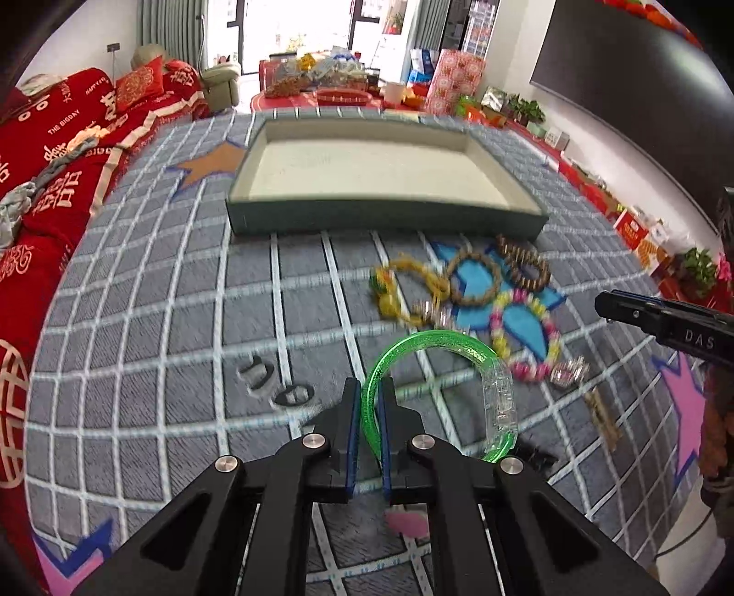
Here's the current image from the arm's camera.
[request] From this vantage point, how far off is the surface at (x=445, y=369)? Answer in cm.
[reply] about 15.9 centimetres
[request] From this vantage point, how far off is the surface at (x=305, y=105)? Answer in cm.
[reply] about 78.3 centimetres
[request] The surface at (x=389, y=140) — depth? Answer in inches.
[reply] about 13.2 inches
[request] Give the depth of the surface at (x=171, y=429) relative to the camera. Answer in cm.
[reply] about 11.6 centimetres
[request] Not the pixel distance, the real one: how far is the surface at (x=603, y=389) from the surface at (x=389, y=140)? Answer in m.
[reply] about 0.379 metres
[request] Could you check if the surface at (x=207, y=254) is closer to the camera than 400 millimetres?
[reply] yep
